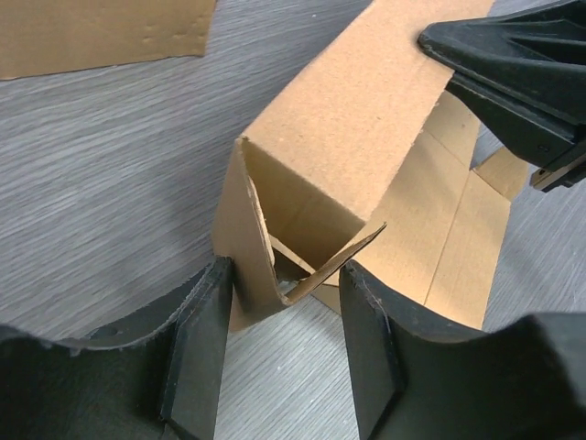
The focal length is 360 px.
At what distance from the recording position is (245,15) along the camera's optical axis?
24.1 centimetres

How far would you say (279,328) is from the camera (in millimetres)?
194

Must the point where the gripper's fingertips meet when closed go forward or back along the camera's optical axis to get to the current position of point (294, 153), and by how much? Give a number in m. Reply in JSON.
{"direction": "back", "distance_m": 0.034}

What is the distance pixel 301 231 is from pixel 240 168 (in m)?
0.032

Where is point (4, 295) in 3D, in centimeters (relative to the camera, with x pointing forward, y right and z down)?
(14.6, -11.9, 3.0)

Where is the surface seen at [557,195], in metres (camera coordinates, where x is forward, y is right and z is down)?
(0.351, 0.260, -0.026)

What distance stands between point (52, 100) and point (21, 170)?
39 mm

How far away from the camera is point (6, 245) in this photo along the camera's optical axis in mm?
151

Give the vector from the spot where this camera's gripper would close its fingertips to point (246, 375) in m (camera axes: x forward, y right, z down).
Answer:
(0.030, -0.020, 0.059)

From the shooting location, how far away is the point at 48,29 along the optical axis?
156 mm

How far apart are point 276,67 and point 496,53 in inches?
5.43

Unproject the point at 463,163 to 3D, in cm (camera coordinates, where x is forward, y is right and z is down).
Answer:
(29.6, 14.1, -4.8)

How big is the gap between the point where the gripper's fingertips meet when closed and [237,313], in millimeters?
33

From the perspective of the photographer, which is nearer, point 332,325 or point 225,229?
point 225,229

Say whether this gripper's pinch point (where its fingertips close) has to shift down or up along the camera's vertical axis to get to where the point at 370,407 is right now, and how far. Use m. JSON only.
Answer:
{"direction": "down", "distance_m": 0.031}

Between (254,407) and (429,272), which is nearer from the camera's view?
(254,407)

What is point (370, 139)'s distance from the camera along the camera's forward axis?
0.413 feet

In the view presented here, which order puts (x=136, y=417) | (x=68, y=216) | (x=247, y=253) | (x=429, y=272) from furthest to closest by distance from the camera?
(x=429, y=272) → (x=68, y=216) → (x=247, y=253) → (x=136, y=417)

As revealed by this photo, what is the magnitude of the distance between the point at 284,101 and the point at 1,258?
0.442ft

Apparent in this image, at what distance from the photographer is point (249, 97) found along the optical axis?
0.225 metres

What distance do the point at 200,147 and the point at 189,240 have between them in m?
0.054

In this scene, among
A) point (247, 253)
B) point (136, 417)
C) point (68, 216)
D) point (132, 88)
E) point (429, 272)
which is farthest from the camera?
point (429, 272)

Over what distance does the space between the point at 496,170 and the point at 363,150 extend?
227 mm

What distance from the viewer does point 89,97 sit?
182 mm

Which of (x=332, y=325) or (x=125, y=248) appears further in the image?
(x=332, y=325)

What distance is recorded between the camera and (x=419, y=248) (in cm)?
25.3

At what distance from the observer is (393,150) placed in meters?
0.127
